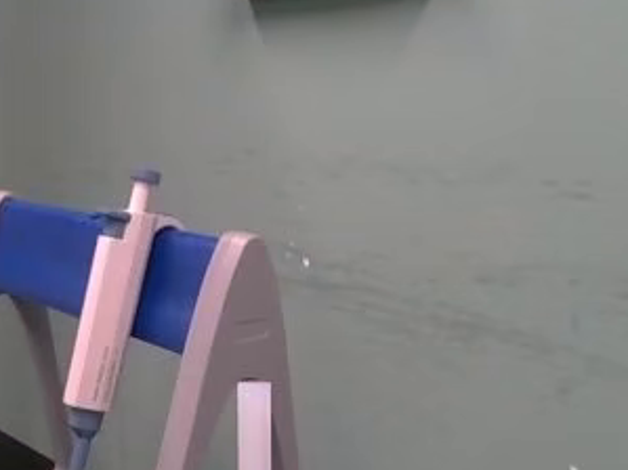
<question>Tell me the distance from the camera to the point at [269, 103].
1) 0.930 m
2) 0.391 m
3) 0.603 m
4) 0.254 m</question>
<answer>1) 0.930 m</answer>
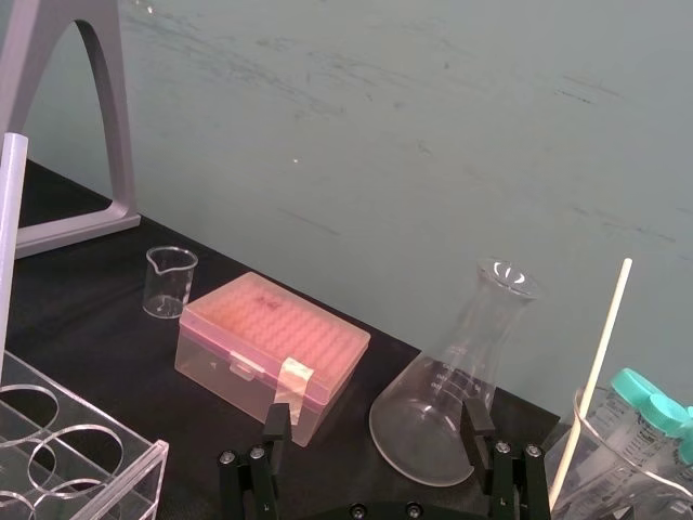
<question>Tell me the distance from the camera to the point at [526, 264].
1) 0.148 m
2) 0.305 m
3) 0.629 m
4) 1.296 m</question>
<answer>3) 0.629 m</answer>
